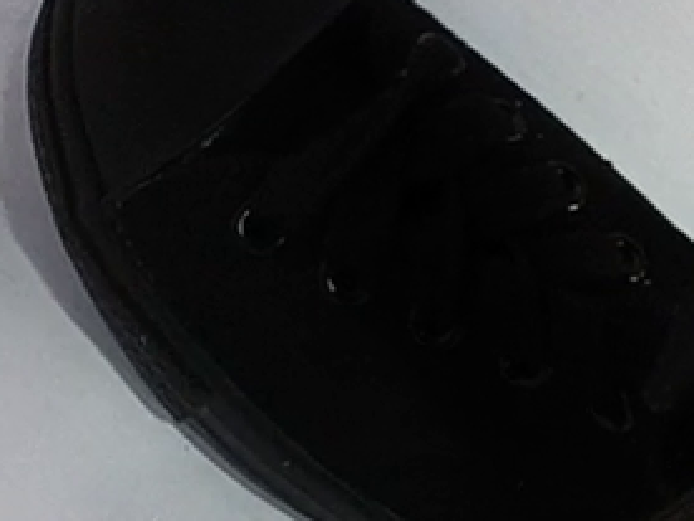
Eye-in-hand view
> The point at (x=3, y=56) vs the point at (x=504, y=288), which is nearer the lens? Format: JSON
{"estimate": "point at (x=504, y=288)"}
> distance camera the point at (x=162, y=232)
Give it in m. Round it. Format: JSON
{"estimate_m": 0.14}
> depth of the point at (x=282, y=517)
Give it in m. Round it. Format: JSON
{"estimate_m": 0.16}
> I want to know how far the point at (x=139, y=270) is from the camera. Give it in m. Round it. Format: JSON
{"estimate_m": 0.14}
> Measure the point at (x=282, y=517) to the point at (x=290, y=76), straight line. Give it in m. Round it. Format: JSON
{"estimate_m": 0.08}
